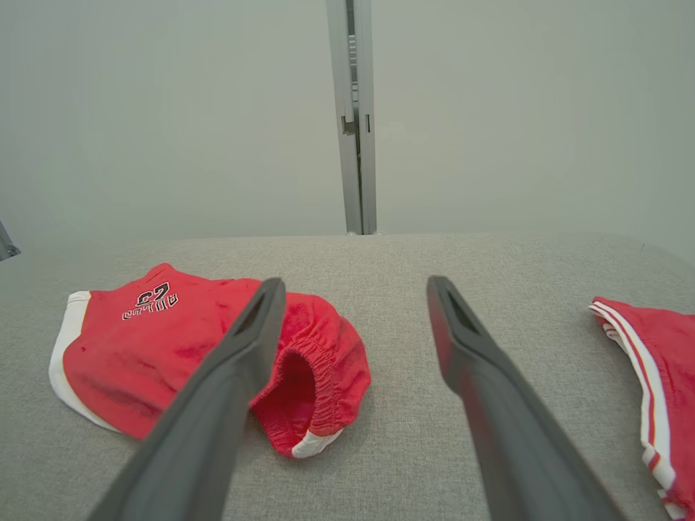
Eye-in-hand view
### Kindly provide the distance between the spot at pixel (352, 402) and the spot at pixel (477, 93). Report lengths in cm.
65.8 cm

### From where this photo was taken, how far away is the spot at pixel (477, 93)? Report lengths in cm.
68.3 cm

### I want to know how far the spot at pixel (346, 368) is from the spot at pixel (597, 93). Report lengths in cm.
73.0 cm

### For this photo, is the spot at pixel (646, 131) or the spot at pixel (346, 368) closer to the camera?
the spot at pixel (346, 368)

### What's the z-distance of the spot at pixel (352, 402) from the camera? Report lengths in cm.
23.3 cm

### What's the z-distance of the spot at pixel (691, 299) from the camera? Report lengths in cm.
35.6 cm

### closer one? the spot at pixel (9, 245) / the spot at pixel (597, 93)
the spot at pixel (597, 93)

